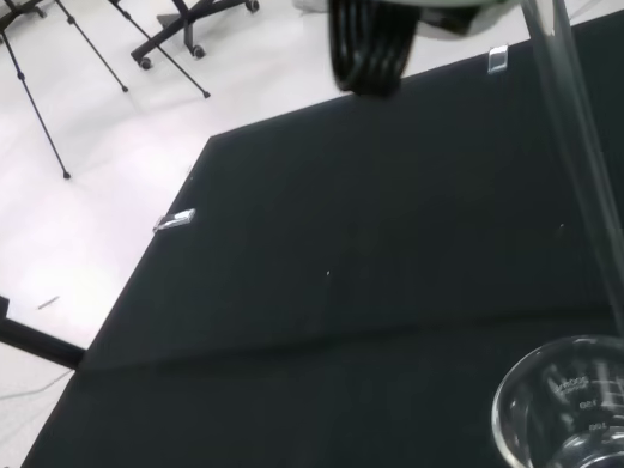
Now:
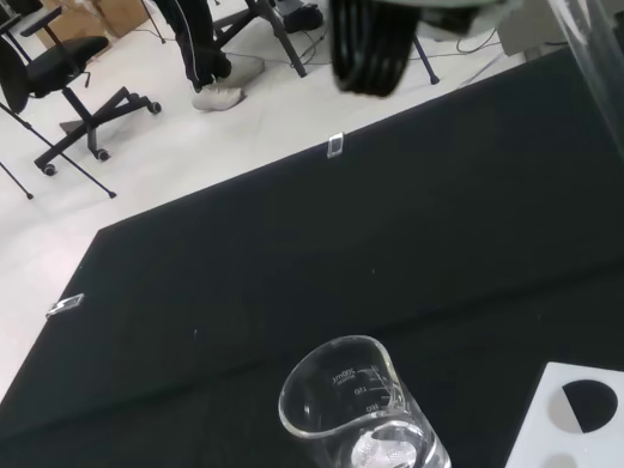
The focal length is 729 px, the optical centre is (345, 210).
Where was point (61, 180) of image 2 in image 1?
[156, 74]
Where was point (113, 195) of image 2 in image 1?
[207, 95]
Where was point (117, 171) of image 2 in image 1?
[213, 70]
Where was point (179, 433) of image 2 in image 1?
[311, 399]
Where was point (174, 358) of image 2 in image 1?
[302, 302]
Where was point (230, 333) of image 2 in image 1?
[371, 281]
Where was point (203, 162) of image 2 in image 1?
[300, 67]
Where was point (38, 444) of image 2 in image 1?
[145, 382]
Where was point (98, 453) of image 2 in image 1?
[214, 406]
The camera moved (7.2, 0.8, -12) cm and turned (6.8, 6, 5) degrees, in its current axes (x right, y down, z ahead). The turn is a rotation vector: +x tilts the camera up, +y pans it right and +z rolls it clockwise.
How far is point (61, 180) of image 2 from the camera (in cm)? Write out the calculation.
Match in image 1: (156, 74)
Lens distortion: small
Corrected for the turn = (156, 74) rotated by (-6.8, -6, -5) degrees = (67, 179)
Shift in x = 67 - 61 = 6 px, too small to triangulate
Depth by eye ≈ 352.1 cm
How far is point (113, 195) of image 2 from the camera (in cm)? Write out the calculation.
Match in image 1: (207, 95)
Lens distortion: small
Corrected for the turn = (207, 95) rotated by (-6.8, -6, -5) degrees = (122, 197)
Shift in x = 122 - 113 = 9 px, too small to triangulate
Depth by eye ≈ 305.6 cm
